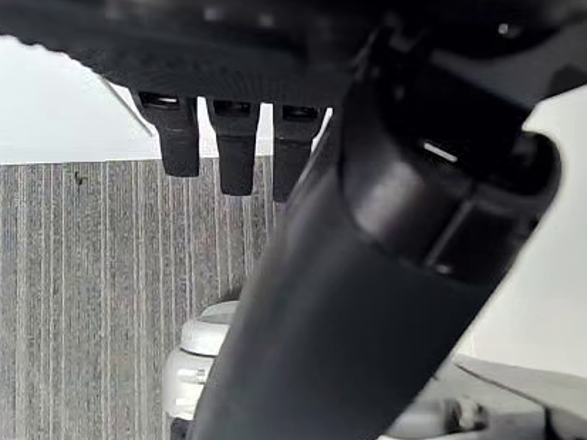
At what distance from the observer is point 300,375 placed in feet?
0.211

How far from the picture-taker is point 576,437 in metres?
0.060

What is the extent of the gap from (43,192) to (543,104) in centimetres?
63.0

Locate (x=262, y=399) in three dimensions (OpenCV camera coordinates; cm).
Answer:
(-0.5, 2.9, 7.1)

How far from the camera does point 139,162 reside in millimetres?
636

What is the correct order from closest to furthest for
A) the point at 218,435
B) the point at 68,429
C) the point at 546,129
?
1. the point at 218,435
2. the point at 546,129
3. the point at 68,429

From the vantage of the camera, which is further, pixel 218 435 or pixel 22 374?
pixel 22 374

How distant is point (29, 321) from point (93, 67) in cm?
65.0

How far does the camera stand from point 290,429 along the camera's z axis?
7.2 centimetres

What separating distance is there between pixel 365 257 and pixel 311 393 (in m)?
0.027

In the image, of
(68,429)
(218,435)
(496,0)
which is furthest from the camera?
(68,429)

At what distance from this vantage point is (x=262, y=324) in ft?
0.212

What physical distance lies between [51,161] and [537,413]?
2.250ft

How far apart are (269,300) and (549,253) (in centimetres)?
35.0

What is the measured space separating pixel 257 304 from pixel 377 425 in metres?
0.026

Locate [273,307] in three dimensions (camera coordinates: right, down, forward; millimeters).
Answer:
(-3, 12, 62)

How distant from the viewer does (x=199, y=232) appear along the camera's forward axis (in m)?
0.626

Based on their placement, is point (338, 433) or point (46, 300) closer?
point (338, 433)

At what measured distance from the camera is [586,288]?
0.990 ft

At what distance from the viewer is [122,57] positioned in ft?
0.219

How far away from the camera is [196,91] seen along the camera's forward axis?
3.21 inches

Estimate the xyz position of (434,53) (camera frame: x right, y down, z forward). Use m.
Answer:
(0.018, -0.021, 0.054)

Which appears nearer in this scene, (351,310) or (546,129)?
(351,310)
